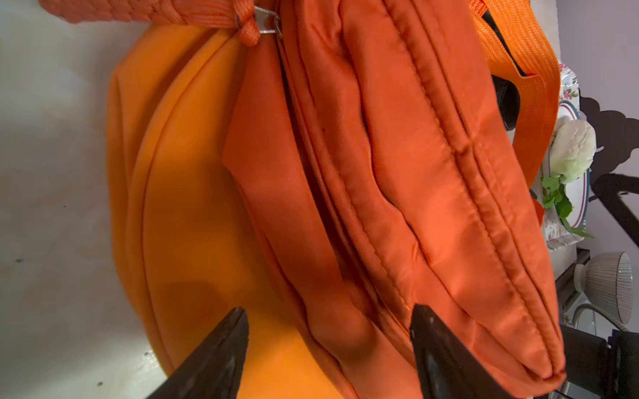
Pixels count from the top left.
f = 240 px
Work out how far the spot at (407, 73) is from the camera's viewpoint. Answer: approximately 3.6 inches
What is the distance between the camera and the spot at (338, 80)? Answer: approximately 3.5 inches
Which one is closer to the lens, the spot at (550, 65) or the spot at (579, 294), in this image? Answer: the spot at (550, 65)
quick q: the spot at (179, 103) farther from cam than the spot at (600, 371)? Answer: no
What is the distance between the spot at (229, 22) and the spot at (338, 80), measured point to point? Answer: approximately 1.8 inches
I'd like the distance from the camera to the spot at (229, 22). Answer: approximately 3.5 inches
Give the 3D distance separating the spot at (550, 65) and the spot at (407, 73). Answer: approximately 6.3 inches
